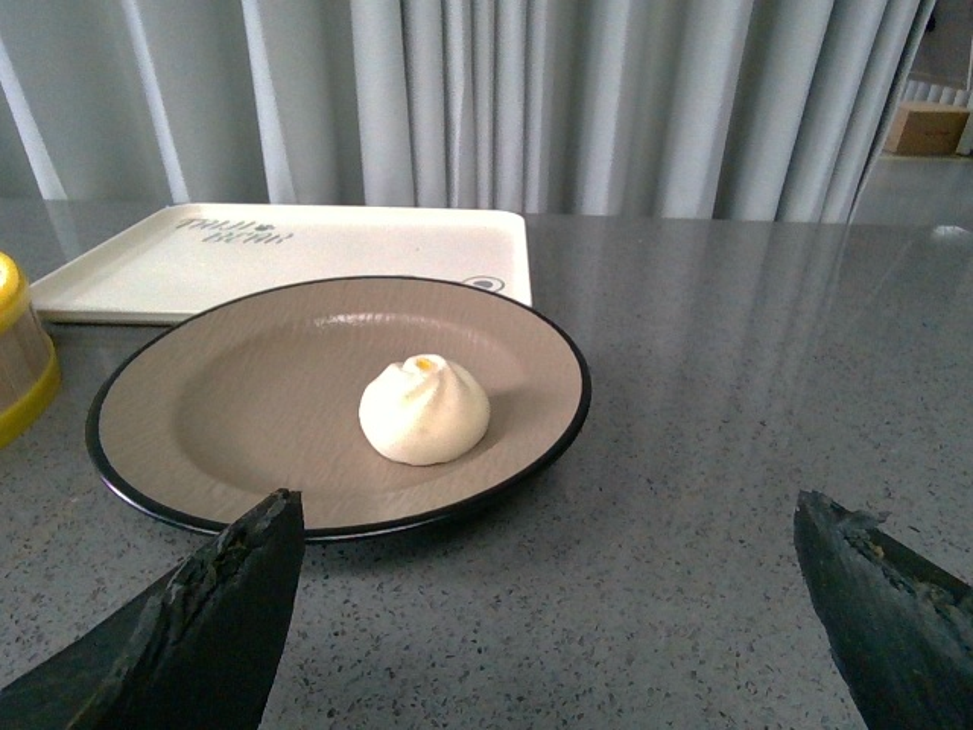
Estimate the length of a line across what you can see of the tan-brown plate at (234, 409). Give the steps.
Physical span ~ 21.1 cm
Edge pixels: (89, 446), (587, 371)
Span in the image = sqrt((587 - 89)**2 + (446 - 371)**2) = 504 px
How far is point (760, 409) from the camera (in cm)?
35.4
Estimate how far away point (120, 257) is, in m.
0.55
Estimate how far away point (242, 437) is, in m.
0.28
